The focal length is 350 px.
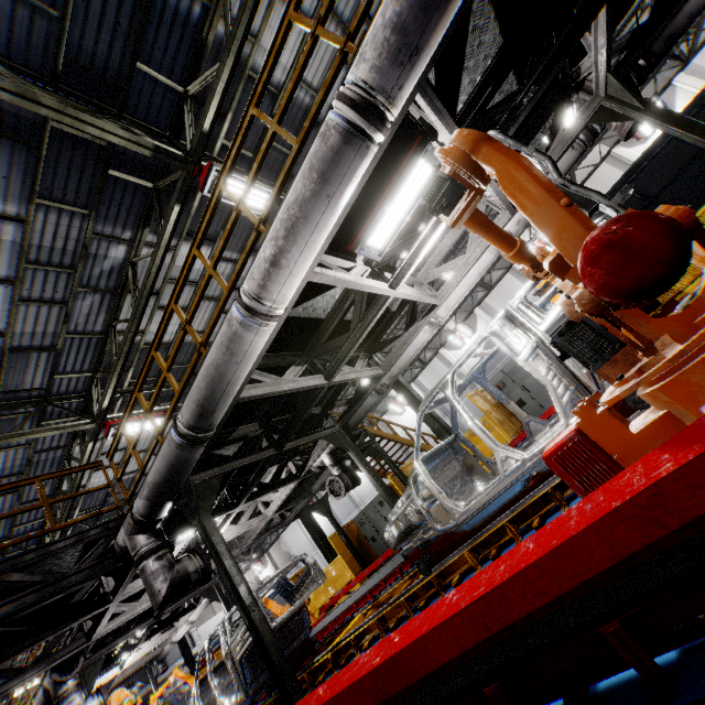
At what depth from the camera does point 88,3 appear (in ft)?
17.6

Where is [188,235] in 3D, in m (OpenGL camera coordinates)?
(-4.13, 2.96, -8.90)

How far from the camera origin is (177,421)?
4434 mm

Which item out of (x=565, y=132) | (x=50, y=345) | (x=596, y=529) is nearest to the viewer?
(x=596, y=529)

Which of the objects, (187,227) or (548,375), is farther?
(187,227)

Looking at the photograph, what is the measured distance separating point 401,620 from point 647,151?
16858 mm

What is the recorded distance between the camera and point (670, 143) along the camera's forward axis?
12477 mm

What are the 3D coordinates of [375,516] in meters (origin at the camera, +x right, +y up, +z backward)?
(0.89, -6.48, -13.97)

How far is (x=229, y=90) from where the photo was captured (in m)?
7.34

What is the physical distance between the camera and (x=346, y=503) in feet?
111

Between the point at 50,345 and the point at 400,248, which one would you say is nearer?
the point at 400,248

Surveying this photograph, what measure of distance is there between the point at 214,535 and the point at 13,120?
7.31 meters

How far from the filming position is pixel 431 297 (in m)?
6.62

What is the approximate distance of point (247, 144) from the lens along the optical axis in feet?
27.3

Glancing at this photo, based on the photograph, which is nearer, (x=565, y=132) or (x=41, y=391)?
(x=565, y=132)

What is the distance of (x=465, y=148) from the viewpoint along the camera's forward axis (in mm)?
2078

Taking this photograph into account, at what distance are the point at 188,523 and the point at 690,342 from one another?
26.8 ft

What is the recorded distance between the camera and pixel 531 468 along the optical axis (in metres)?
3.68

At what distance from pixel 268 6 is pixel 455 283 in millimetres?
6403

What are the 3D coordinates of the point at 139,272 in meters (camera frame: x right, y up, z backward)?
(-5.34, 2.00, -8.83)

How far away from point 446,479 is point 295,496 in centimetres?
767

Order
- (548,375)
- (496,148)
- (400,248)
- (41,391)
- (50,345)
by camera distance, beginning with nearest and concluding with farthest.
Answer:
1. (496,148)
2. (548,375)
3. (400,248)
4. (50,345)
5. (41,391)

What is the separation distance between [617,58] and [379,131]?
21626 mm
